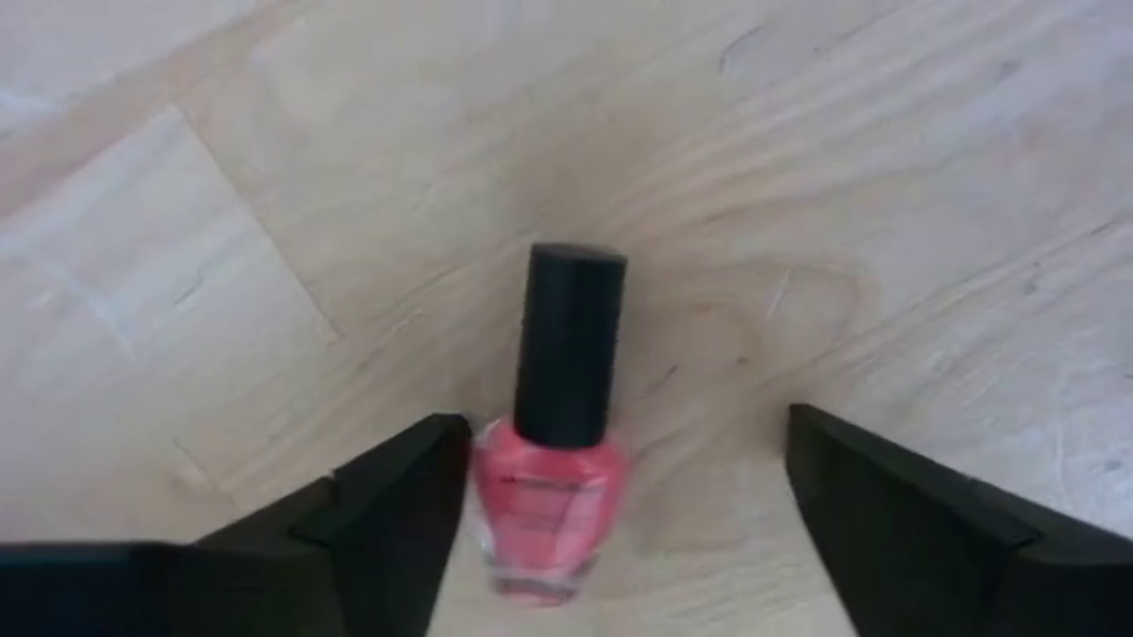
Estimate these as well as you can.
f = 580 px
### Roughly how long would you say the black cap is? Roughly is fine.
31 millimeters

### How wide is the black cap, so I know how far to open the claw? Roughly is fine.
14 millimeters

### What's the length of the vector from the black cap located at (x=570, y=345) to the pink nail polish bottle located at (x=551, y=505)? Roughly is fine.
25 millimeters

